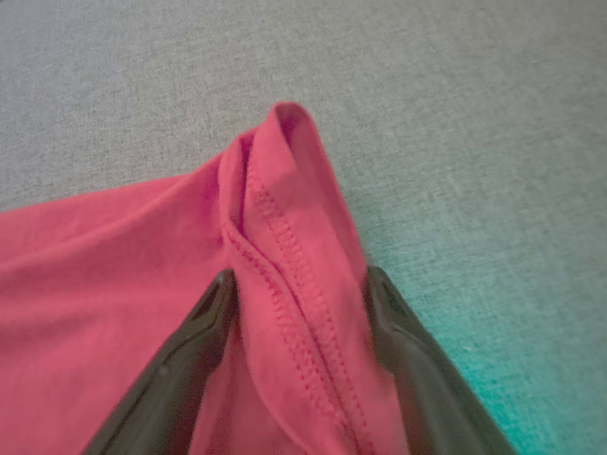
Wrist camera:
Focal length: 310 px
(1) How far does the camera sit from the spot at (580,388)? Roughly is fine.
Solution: Approximately 8cm.
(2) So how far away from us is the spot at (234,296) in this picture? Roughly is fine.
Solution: I'd estimate 9cm.
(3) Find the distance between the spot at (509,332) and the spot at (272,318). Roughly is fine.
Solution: It comes to 7cm.
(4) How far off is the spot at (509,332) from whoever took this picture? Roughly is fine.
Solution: The depth is 9cm.
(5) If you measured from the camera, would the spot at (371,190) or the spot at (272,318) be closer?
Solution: The spot at (272,318), by the look of it.
